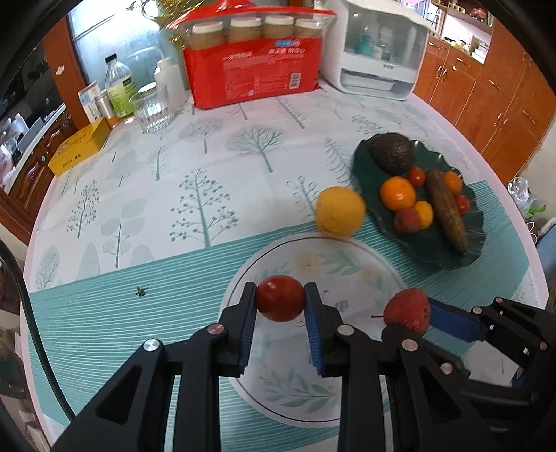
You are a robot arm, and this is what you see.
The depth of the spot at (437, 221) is 0.231 m.
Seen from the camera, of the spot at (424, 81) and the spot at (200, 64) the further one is the spot at (424, 81).
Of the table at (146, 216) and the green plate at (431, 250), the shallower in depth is the green plate.
